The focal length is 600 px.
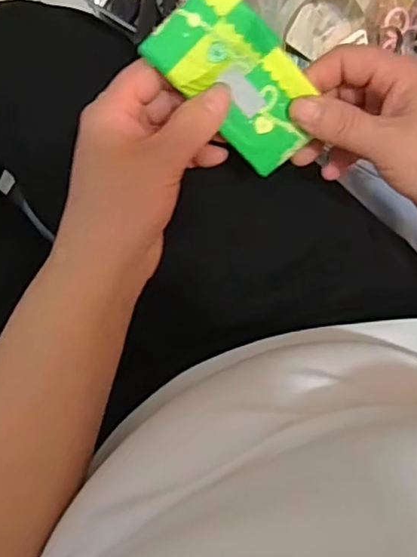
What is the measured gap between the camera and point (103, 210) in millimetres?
277

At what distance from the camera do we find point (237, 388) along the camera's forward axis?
0.942ft

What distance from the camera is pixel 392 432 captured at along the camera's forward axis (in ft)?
0.739

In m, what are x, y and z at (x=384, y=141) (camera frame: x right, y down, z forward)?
(0.087, -0.070, 0.290)

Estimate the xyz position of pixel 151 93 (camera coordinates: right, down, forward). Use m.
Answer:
(-0.030, -0.099, 0.302)

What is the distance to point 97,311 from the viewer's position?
290 millimetres

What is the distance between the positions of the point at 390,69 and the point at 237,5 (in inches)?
3.29

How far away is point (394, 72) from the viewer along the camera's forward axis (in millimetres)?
288

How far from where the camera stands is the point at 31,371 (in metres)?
0.286

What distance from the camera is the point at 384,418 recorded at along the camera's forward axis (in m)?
0.237

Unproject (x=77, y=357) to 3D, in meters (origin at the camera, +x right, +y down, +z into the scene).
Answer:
(-0.062, 0.034, 0.292)

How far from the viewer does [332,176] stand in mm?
346

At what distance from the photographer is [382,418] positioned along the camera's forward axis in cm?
23.7
